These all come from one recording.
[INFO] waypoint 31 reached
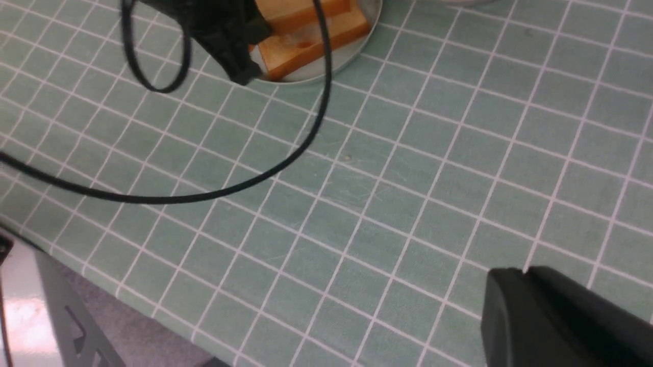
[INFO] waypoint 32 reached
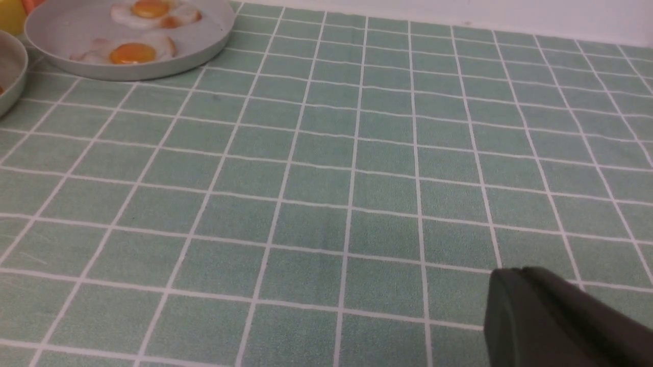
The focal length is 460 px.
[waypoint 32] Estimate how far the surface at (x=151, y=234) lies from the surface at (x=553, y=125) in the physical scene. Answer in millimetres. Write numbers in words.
Three hundred thirty-four millimetres.
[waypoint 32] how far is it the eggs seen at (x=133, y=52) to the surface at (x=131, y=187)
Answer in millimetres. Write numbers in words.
One hundred sixty-one millimetres.
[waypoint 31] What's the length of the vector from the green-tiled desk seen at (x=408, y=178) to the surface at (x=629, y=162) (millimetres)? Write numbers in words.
One hundred eighty-six millimetres.
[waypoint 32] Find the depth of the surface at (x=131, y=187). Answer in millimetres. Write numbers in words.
Three hundred fifteen millimetres.
